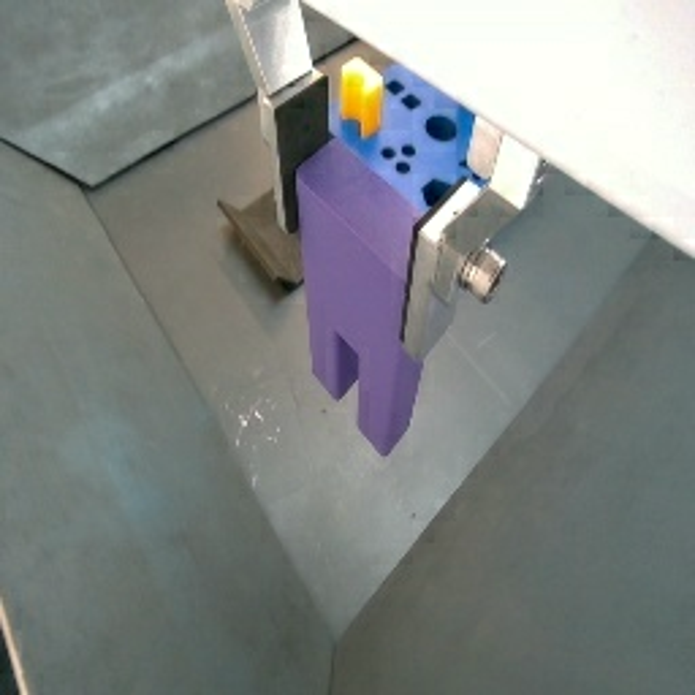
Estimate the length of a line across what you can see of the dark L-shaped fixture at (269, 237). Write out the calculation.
Actual size: about 12.1 cm
Opposite edges: (247, 203), (298, 283)
Size in the image = sqrt((298 - 247)^2 + (283 - 203)^2) = 95 px
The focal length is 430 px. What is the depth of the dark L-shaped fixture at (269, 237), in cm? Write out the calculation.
Distance = focal length * actual size / size in the image = 430 * 12.1 / 95 = 54.8 cm
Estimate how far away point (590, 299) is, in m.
0.506
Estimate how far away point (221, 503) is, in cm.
36.1
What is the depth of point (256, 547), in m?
0.356
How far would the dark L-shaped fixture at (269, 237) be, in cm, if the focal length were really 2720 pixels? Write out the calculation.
Distance = focal length * actual size / size in the image = 2720 * 12.1 / 95 = 346.4 cm
